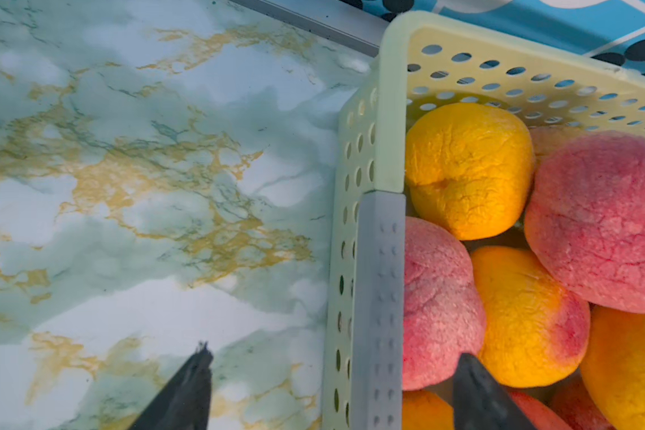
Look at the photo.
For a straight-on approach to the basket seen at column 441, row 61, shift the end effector 5.2 cm right and 4.7 cm up.
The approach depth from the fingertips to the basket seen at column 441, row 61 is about 10.8 cm.
